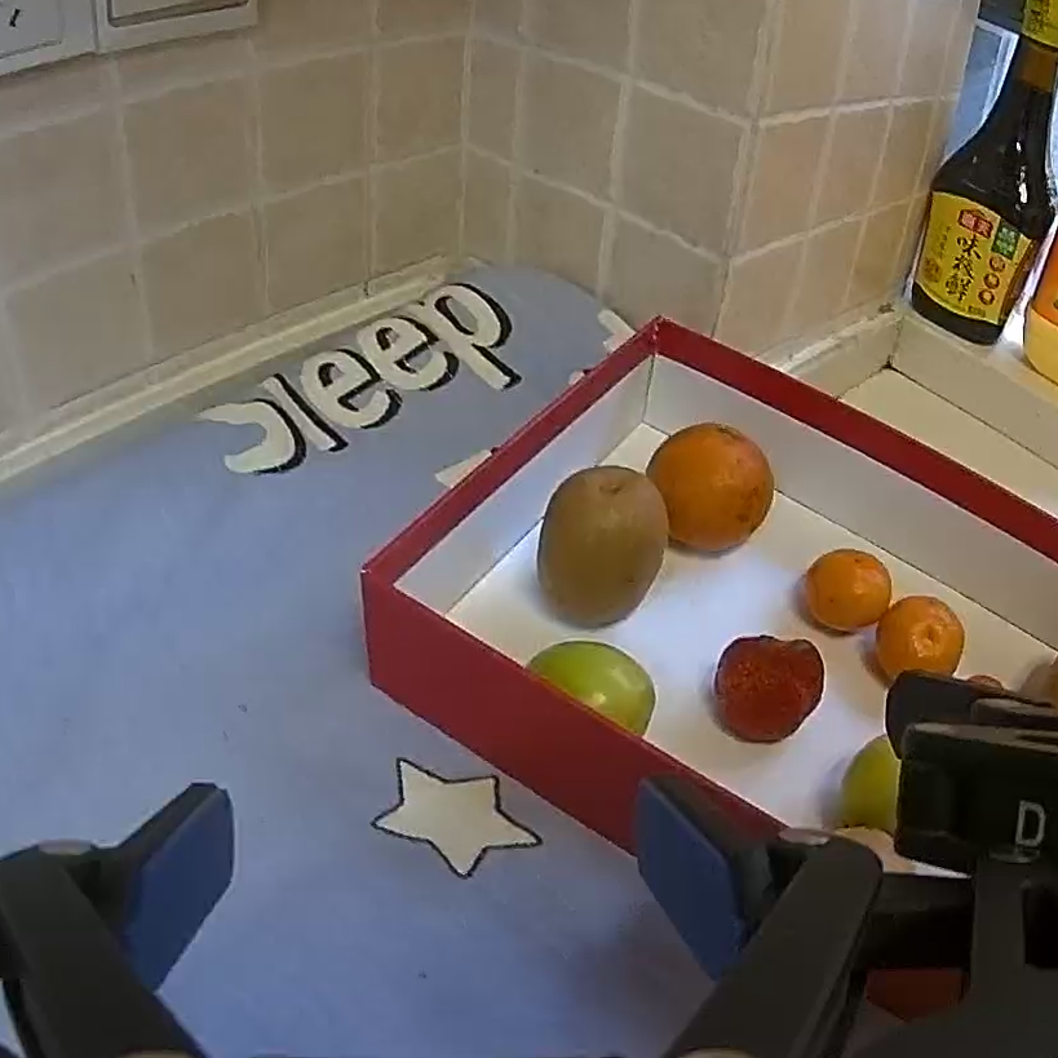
(1) Would a person carrying the tiny orange fruit at x=844, y=585 over to the kiwi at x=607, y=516 have to move it toward the right or the left side of the photo?
Solution: left
(2) In this wrist-camera shot, is the tiny orange fruit at x=844, y=585 to the right or the left of the larger green apple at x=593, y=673?
Solution: right
(3) So in this shot, is the box at x=442, y=650 right or left of the kiwi?
Solution: left
(4) Is the measured width of the kiwi below 3 cm? Yes or no?
Solution: No.
